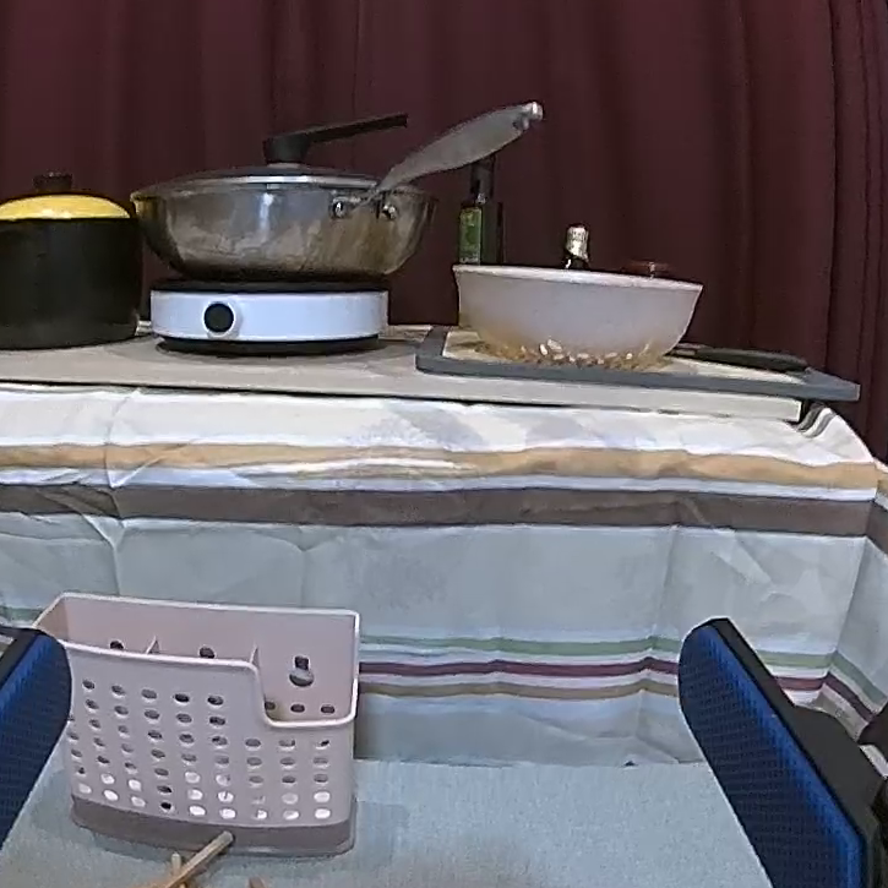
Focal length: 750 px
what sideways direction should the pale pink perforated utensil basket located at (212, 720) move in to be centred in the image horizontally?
right

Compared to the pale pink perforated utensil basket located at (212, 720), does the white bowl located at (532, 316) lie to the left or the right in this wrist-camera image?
right

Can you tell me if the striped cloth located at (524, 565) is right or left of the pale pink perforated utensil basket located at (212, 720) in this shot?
right

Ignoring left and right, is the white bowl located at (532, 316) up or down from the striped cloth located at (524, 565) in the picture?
up

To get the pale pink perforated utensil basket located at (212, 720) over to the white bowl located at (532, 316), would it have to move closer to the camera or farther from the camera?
farther

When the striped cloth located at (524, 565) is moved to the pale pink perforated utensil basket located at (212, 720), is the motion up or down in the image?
down

